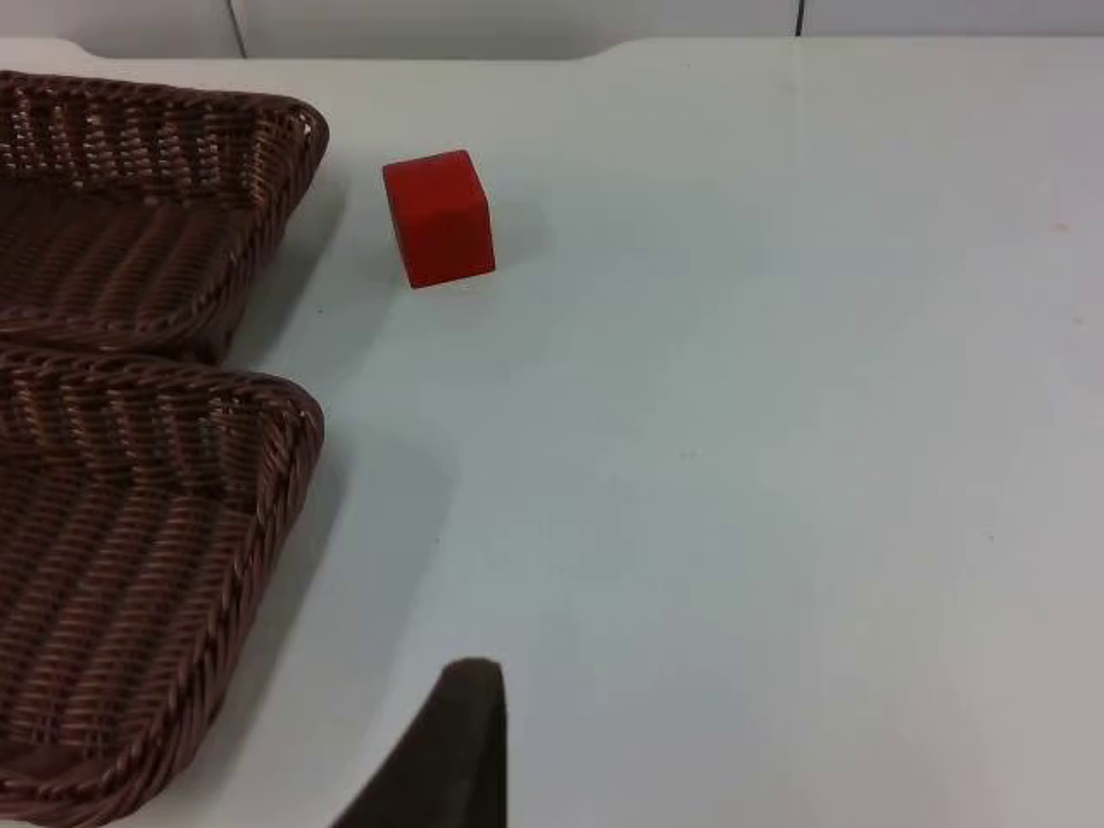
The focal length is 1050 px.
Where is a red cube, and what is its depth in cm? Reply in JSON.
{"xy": [435, 194], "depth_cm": 55.6}
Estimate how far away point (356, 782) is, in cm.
40.1
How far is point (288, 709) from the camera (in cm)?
42.2
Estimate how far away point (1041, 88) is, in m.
0.67
